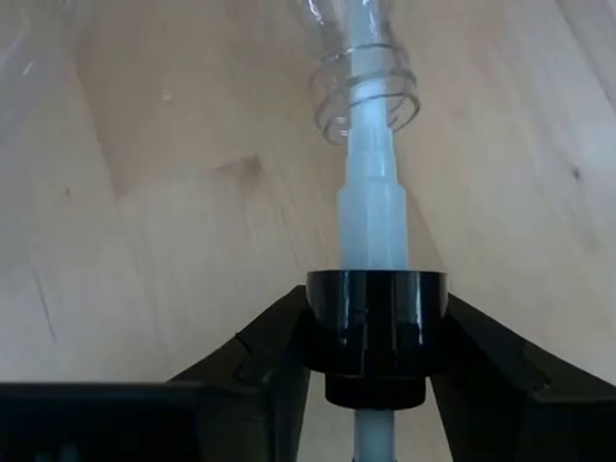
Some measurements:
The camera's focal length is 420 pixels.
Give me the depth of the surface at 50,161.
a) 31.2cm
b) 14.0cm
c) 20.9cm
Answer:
b
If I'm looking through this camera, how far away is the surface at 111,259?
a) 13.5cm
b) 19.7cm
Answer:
a
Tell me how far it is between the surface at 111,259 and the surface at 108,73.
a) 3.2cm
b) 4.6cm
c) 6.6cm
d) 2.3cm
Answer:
c
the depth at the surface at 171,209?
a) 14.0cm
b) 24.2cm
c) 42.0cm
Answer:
a
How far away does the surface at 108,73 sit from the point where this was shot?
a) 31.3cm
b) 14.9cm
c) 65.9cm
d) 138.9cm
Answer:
b
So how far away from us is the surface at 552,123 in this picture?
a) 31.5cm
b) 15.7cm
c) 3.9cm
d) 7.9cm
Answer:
b
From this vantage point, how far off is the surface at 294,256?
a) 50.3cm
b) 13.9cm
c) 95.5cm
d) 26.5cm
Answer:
b
